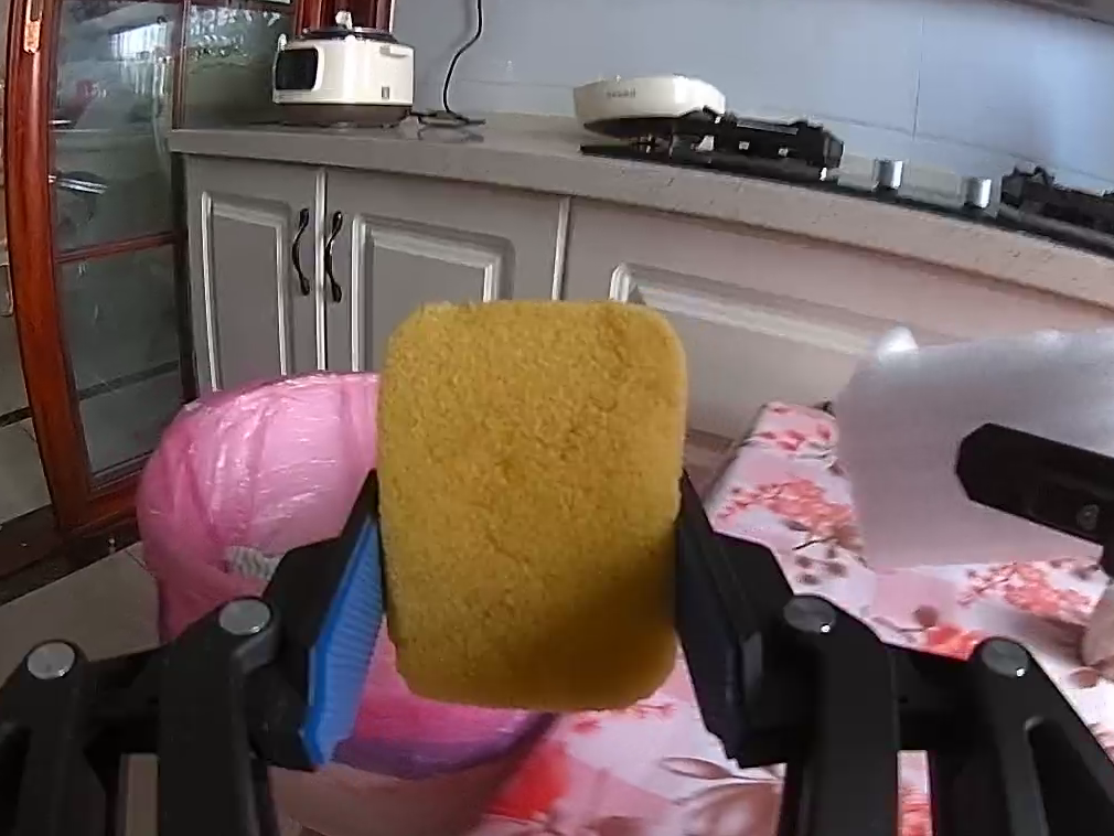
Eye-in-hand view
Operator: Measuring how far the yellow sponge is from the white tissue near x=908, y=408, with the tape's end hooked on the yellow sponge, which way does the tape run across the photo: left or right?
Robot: Right
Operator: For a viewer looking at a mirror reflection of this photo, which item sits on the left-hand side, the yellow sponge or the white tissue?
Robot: The white tissue
